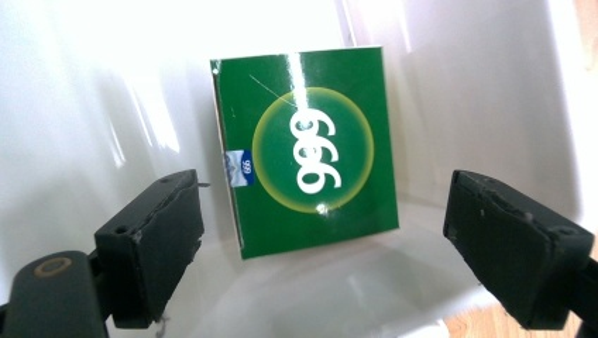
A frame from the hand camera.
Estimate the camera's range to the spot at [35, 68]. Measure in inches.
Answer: In camera coordinates, the spot at [35, 68] has a depth of 7.1 inches.
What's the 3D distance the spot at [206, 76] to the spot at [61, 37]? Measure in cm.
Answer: A string stretched from the spot at [206, 76] to the spot at [61, 37] would measure 8.6 centimetres.
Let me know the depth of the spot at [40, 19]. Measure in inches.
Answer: The camera sees the spot at [40, 19] at a depth of 7.0 inches.
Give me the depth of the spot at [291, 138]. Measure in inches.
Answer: Measured from the camera, the spot at [291, 138] is 5.1 inches away.
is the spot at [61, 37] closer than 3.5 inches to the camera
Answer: no
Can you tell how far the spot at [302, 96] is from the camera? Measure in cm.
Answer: Seen from the camera, the spot at [302, 96] lies at a depth of 13.0 centimetres.
